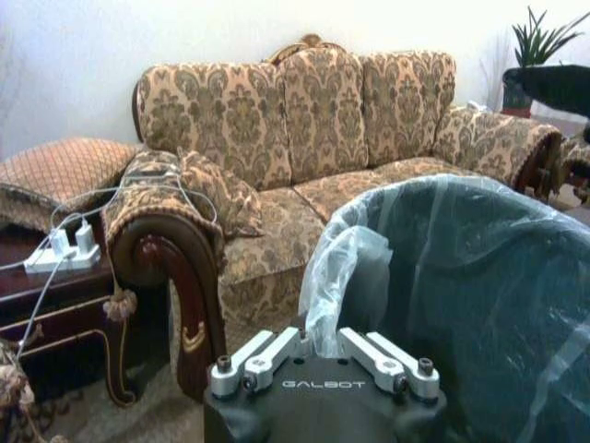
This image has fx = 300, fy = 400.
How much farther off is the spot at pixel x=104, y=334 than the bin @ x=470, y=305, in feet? approx. 2.8 ft
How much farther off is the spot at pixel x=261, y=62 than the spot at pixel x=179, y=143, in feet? approx. 1.2 ft
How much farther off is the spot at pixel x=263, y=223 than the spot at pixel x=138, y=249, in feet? approx. 1.3 ft
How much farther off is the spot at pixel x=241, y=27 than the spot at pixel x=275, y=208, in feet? approx. 0.9 ft
